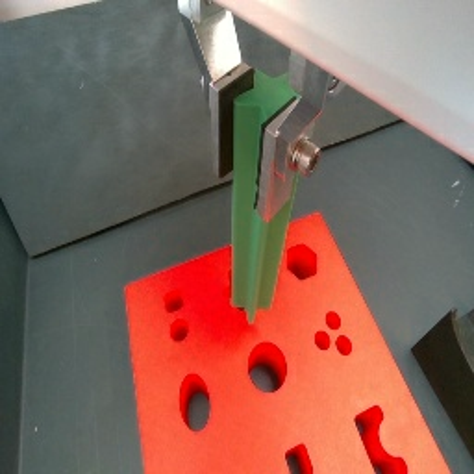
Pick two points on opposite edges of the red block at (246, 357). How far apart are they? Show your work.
Real size: about 23.4 cm
Edge pixels: (135, 369), (383, 343)
Apparent size = sqrt((383 - 135)^2 + (369 - 343)^2) = 249 px
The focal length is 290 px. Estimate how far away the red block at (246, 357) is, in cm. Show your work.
Depth = focal length * real size / apparent size = 290 * 23.4 / 249 = 27.3 cm
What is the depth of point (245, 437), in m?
0.240
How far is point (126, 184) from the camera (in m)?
0.392
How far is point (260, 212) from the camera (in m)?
0.144
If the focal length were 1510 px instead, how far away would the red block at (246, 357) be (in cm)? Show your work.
Depth = focal length * real size / apparent size = 1510 * 23.4 / 249 = 141.9 cm
